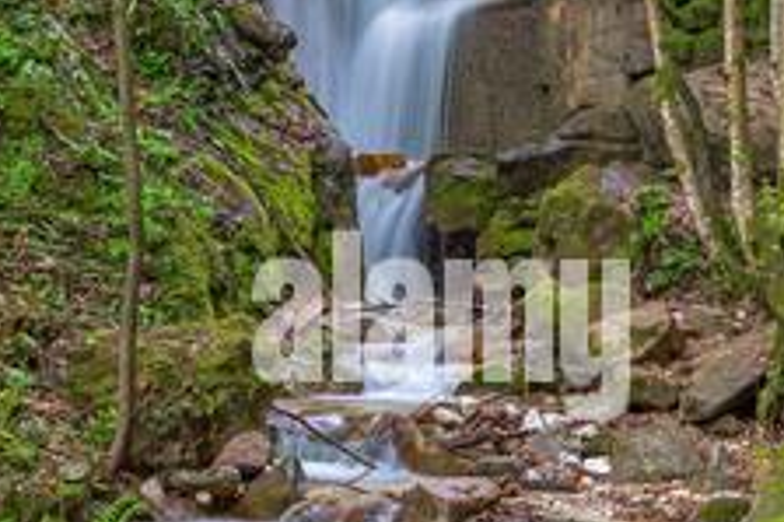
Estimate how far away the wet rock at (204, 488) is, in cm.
744.1
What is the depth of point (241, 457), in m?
7.809
